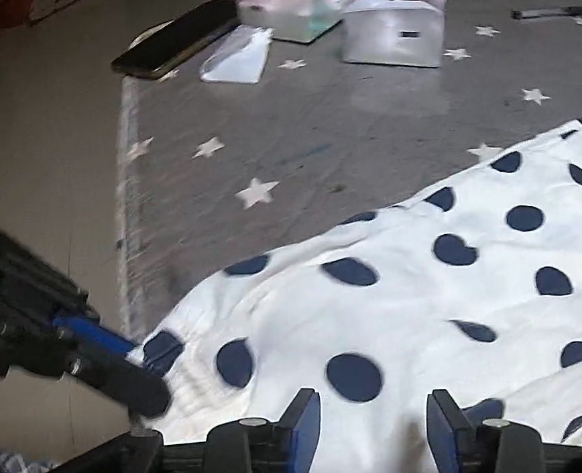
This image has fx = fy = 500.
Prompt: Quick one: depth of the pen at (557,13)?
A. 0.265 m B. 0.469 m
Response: B. 0.469 m

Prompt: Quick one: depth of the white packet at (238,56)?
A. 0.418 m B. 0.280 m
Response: A. 0.418 m

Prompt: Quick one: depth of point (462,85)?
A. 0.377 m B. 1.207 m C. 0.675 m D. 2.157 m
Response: A. 0.377 m

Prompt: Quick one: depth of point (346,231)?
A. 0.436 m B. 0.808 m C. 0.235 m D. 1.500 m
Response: C. 0.235 m

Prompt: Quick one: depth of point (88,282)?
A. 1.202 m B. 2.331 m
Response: A. 1.202 m

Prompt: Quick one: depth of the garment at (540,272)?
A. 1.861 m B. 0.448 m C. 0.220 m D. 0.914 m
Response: C. 0.220 m

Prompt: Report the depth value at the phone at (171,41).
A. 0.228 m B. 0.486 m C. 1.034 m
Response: B. 0.486 m

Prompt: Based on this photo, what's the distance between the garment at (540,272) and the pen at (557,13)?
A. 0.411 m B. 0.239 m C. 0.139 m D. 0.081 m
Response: A. 0.411 m

